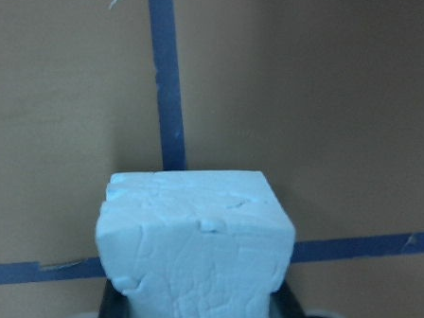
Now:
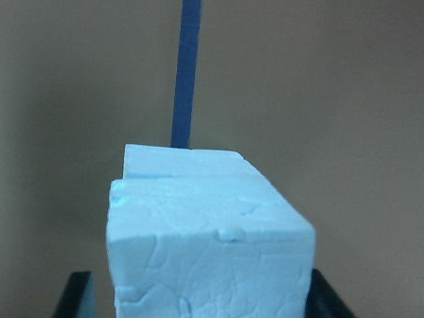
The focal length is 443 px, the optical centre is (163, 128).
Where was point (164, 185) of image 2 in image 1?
moved
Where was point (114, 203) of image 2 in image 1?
moved
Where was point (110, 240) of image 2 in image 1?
moved
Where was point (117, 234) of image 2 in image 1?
moved
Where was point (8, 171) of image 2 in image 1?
out of view
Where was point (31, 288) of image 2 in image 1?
out of view
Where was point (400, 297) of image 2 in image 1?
out of view
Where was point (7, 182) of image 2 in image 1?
out of view
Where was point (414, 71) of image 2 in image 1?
out of view
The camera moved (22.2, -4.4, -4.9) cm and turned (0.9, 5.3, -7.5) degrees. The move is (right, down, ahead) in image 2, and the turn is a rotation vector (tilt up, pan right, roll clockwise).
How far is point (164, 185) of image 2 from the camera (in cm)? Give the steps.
In image 1: it moved, so can't triangulate
Estimated depth ≈ 16.1 cm
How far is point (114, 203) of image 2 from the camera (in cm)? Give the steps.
In image 1: it moved, so can't triangulate
Estimated depth ≈ 14.7 cm
